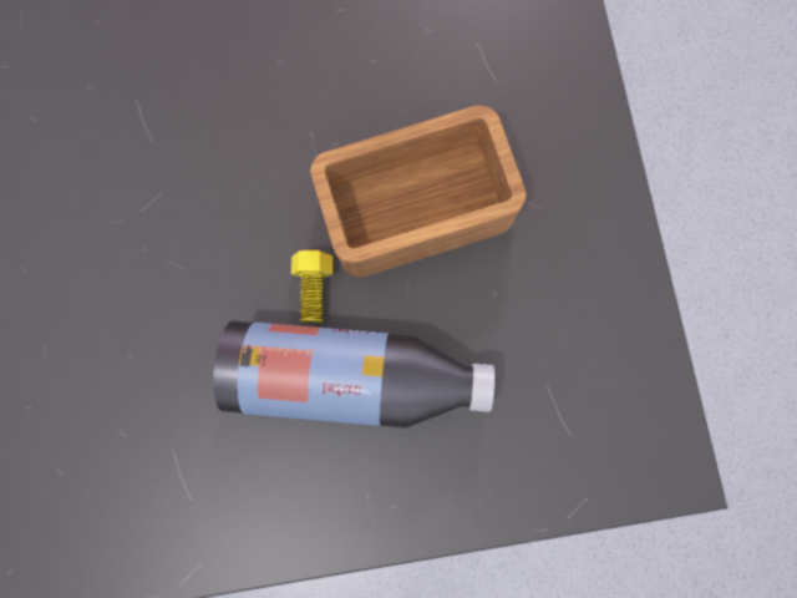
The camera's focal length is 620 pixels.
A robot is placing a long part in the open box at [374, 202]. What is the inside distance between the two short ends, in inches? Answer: 4.4
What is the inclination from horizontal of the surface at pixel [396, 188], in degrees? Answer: 0
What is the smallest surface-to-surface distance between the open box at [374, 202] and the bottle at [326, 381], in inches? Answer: 1.6
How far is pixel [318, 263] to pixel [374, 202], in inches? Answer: 2.5
